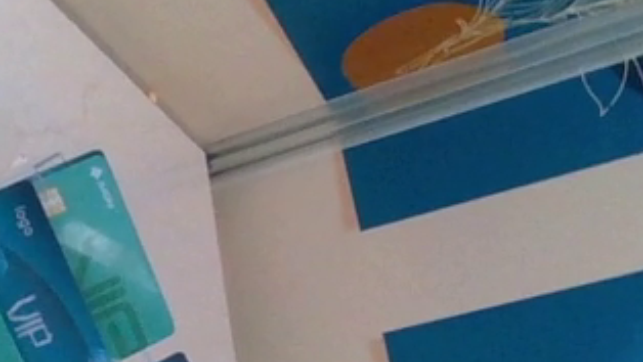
Q: the teal-green credit card at (84, 205), width
Report lengths in mm.
A: roughly 31 mm
Q: What is the longest measurement of the teal-green credit card at (84, 205)? Report lengths in mm.
A: roughly 85 mm
